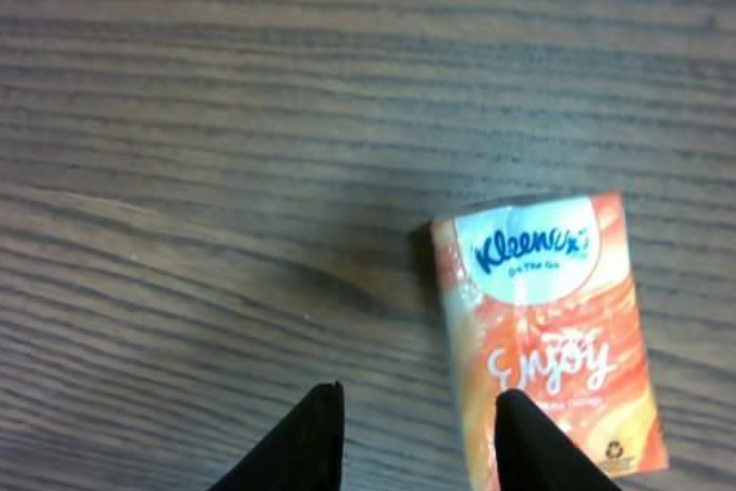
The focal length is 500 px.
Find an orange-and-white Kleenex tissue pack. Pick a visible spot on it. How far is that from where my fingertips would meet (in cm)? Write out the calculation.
Where the fingertips would meet: at (419, 413), depth: about 9.5 cm
Orange-and-white Kleenex tissue pack: at (533, 257), depth: about 12.7 cm
Ahead = object depth - fingertip depth = 12.7 - 9.5 = 3.2 cm
Right of the fingertips: about 2.9 cm
Down from the fingertips: about -2.8 cm
Distance = sqrt(ahead^2 + right^2 + down^2) = sqrt(3.2^2 + 2.9^2 + (-2.8)^2) = 5.1 cm
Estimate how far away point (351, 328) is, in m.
0.154
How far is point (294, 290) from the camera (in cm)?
15.4
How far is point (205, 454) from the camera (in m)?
0.151
